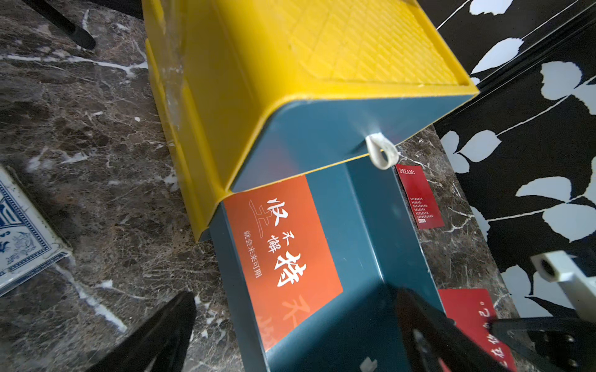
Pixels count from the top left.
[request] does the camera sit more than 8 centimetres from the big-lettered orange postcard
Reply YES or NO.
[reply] YES
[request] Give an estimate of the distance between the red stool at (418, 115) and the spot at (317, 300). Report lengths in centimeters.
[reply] There isn't a red stool in this view.
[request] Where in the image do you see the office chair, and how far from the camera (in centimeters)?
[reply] No office chair in view, so I can't say.
